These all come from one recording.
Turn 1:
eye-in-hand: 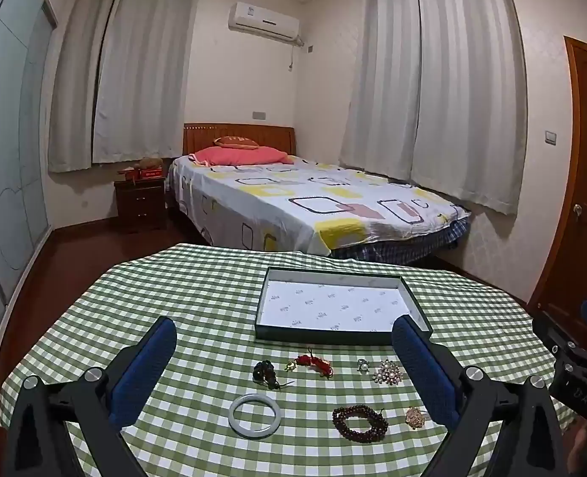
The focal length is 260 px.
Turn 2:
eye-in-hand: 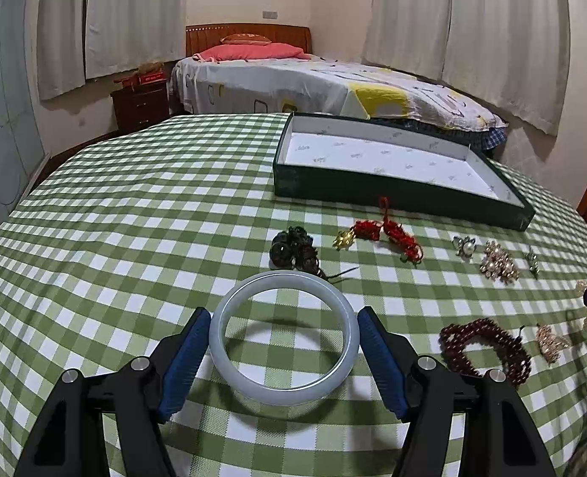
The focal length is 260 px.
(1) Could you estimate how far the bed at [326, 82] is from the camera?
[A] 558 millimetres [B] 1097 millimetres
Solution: [A] 558 millimetres
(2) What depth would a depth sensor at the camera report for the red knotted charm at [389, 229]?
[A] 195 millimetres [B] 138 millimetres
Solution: [A] 195 millimetres
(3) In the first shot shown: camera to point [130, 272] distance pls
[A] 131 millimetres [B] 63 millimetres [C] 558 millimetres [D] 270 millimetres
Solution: [C] 558 millimetres
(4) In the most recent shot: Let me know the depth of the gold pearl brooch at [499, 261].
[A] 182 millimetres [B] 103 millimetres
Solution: [A] 182 millimetres
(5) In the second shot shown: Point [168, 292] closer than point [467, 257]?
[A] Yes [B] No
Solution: [A] Yes
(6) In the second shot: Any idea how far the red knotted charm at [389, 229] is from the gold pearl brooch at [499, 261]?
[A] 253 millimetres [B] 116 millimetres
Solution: [B] 116 millimetres
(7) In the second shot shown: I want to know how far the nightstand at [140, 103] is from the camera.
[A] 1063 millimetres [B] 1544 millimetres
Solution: [B] 1544 millimetres
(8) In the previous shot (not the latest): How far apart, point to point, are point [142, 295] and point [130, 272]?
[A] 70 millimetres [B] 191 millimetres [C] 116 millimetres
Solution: [C] 116 millimetres
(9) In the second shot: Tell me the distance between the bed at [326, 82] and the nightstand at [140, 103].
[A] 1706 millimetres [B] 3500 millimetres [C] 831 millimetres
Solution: [A] 1706 millimetres
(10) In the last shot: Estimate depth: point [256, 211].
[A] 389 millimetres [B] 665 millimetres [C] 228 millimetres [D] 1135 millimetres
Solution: [C] 228 millimetres
